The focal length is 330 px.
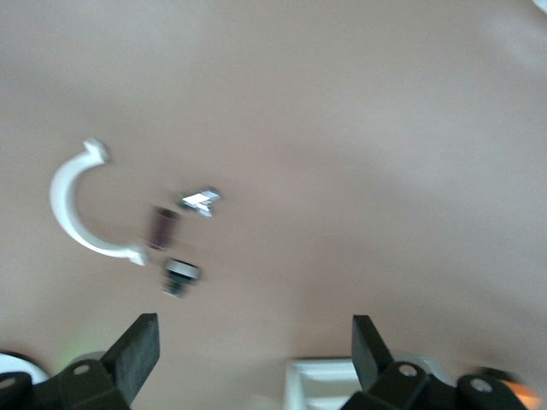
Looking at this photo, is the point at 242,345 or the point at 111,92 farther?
the point at 242,345

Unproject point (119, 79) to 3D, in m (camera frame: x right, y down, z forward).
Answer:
(-0.216, -0.179, 0.453)

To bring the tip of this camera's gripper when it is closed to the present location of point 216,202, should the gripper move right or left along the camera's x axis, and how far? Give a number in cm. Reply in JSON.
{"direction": "left", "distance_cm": 8.4}

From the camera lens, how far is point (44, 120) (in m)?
0.46

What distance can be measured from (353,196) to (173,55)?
33.8cm

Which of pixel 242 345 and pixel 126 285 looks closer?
pixel 126 285

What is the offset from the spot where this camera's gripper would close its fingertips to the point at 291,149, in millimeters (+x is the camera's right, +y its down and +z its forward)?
(33, -152, 340)

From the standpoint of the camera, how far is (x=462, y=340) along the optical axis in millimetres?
671

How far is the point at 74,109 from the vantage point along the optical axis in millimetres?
463

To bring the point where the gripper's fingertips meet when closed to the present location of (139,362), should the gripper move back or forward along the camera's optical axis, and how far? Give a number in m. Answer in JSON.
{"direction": "back", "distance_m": 0.034}

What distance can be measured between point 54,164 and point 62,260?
162mm

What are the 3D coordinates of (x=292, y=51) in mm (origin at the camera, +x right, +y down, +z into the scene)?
(23, -217, 456)

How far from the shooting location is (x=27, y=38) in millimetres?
429

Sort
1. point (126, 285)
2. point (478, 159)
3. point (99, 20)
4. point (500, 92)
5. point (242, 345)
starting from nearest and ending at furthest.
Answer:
point (99, 20) → point (500, 92) → point (478, 159) → point (126, 285) → point (242, 345)

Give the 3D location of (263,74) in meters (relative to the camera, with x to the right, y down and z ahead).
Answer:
(-0.018, -0.188, 0.464)

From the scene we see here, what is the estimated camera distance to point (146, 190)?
0.51 metres

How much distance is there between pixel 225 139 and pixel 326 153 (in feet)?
0.51

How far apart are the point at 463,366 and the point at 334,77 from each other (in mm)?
651

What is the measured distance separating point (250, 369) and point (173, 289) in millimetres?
238

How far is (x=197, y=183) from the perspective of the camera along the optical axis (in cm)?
51.2

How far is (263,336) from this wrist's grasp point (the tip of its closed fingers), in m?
0.50

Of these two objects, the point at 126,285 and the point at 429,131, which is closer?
the point at 429,131

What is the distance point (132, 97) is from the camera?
1.518ft

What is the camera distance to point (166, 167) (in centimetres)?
50.1

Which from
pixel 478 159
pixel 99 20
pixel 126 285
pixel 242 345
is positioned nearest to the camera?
pixel 99 20

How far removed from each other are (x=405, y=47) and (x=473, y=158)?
0.21 m

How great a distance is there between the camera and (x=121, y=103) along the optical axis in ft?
1.52
